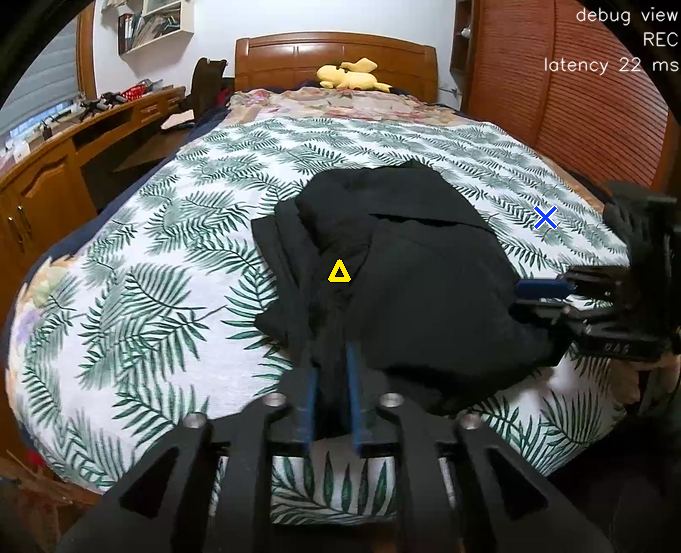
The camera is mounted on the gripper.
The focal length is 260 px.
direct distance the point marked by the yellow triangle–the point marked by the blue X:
543 mm
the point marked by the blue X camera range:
419 mm
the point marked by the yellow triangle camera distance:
156 mm
